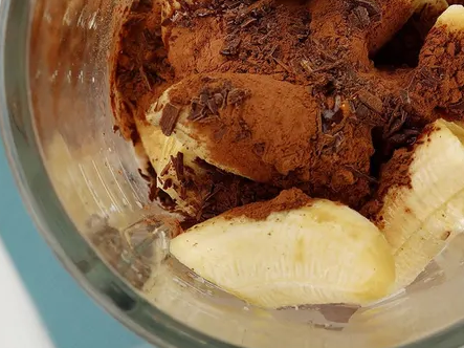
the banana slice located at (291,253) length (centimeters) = 5.6
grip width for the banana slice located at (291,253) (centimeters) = 2.9
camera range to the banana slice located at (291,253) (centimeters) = 28.3
